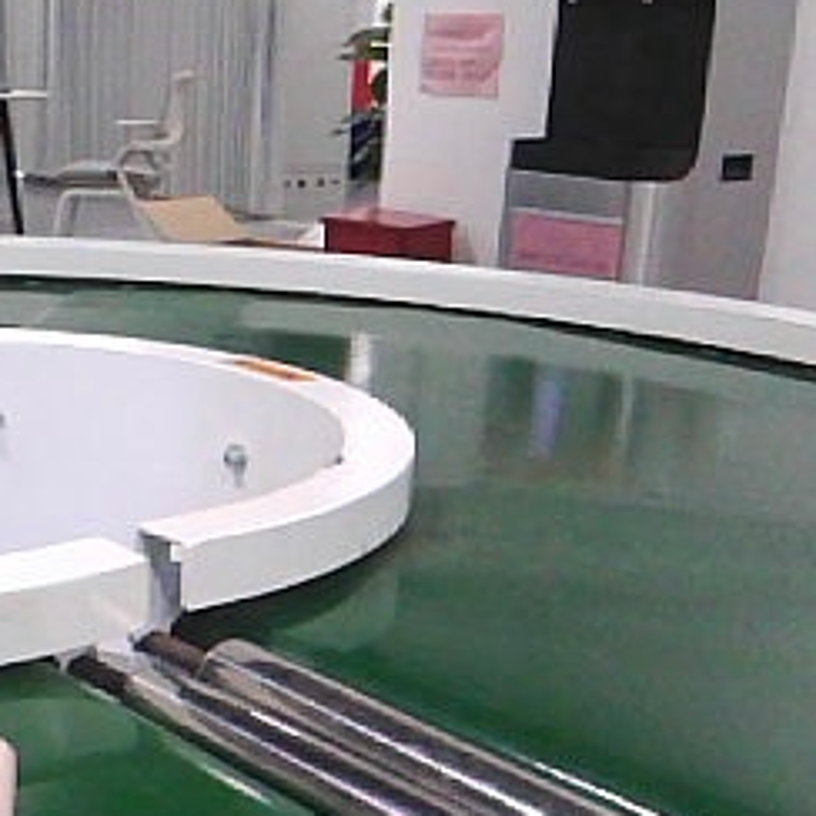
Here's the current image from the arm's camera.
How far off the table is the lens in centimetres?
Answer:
roughly 25.9 cm
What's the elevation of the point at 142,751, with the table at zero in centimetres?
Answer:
roughly 0.0 cm
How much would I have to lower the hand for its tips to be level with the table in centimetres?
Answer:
roughly 19.2 cm
